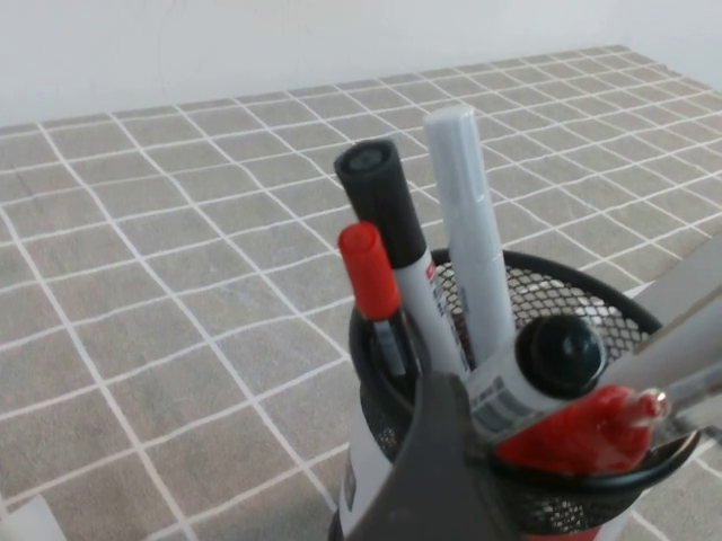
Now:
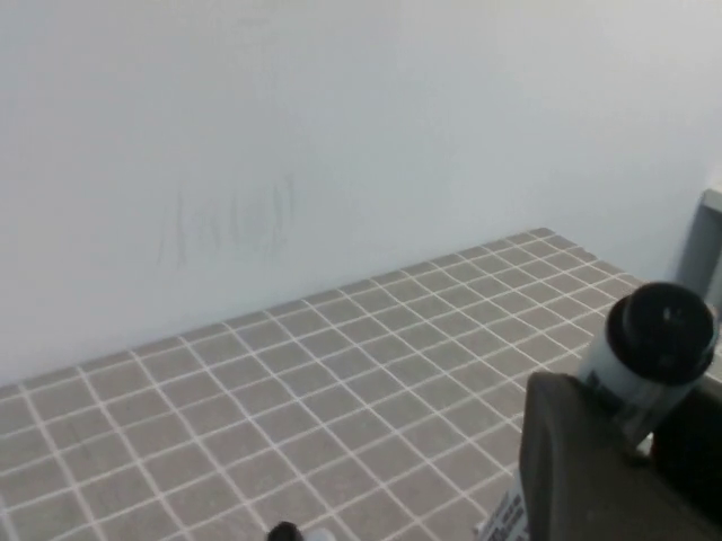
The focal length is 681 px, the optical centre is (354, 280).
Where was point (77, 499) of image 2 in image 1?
[21, 255]
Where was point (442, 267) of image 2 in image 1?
[497, 69]
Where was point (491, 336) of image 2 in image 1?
[566, 133]
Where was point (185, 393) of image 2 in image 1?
[176, 159]
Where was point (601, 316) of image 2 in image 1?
[697, 125]
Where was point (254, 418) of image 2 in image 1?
[268, 189]
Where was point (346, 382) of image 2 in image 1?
hidden
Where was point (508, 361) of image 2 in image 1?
[590, 157]
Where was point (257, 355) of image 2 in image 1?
[271, 130]
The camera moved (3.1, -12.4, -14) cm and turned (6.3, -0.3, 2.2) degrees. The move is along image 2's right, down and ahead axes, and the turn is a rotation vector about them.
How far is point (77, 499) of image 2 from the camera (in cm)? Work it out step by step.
In image 1: (21, 255)
Lens distortion: small
Corrected for the turn = (21, 255) rotated by (-6.3, 0.3, -2.2) degrees = (25, 343)
Shift in y = 343 - 499 = -156 px
Pixels from centre = 343 - 280 = 63 px
Depth = (focal length · move down - pixels from centre · move ahead) / shift = (681 · (-12.4) - 63 · (-14)) / (-156) = (-8444.4 - (-882)) / (-156) = -7562.4 / (-156) = 48.5 cm
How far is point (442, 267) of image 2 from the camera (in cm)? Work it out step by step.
In image 1: (497, 69)
Lens distortion: small
Corrected for the turn = (497, 69) rotated by (-6.3, 0.3, -2.2) degrees = (490, 143)
Shift in y = 143 - 267 = -124 px
Pixels from centre = 143 - 280 = -137 px
Depth = (focal length · move down - pixels from centre · move ahead) / shift = (681 · (-12.4) - (-137) · (-14)) / (-124) = (-8444.4 - 1918) / (-124) = -10362.4 / (-124) = 83.6 cm
